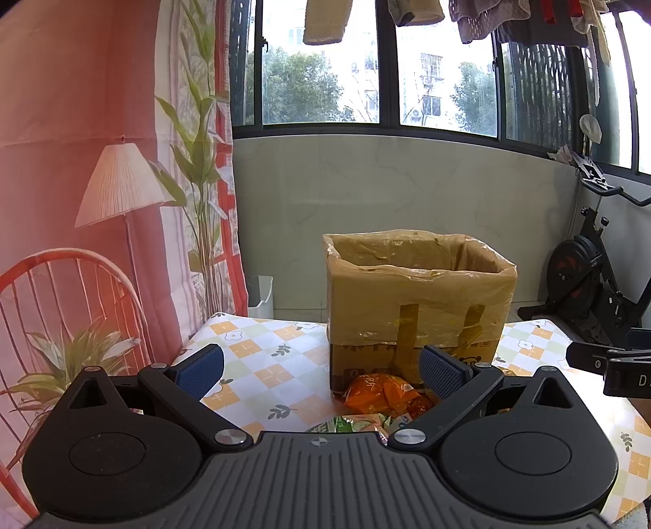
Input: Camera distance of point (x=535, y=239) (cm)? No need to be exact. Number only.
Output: 159
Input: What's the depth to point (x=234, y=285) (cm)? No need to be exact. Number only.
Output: 92
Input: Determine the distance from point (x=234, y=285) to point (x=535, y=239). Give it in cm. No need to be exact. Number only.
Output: 179
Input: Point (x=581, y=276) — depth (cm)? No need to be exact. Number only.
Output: 124
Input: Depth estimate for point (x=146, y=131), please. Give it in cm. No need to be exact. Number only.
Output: 45
